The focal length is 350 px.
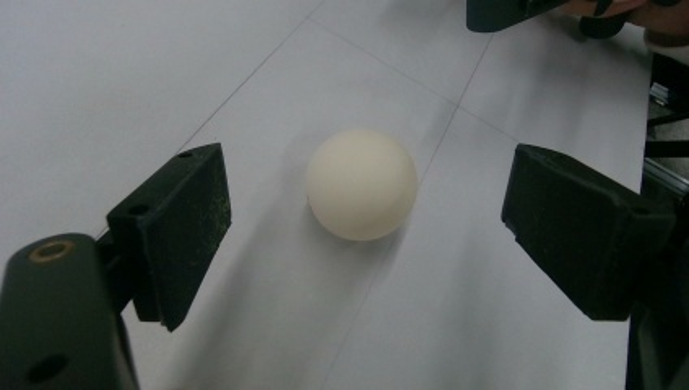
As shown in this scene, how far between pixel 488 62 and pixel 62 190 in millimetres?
216

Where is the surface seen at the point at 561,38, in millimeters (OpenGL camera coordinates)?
(145, 105, -234)

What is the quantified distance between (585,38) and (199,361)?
296mm

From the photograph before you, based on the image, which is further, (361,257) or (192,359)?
(361,257)

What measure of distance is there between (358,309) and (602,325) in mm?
108

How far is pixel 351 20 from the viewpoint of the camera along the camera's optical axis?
195mm

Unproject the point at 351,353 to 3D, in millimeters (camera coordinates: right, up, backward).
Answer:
(3, -56, -123)

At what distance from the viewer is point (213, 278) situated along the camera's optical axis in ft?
0.40

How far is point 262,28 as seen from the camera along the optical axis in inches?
6.97

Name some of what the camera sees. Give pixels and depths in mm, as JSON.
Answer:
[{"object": "white ball", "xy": [363, 186], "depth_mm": 110}]

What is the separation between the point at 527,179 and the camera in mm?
93

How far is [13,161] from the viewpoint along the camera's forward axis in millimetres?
124

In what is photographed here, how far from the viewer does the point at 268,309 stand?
12.3 cm

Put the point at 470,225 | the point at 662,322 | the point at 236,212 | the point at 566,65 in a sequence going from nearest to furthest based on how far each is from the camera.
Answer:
the point at 662,322
the point at 236,212
the point at 470,225
the point at 566,65

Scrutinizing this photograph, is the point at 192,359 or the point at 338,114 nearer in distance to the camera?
the point at 192,359

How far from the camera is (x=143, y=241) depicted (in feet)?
0.21

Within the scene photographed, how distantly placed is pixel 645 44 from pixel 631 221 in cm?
24.3

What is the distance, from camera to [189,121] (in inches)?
5.76
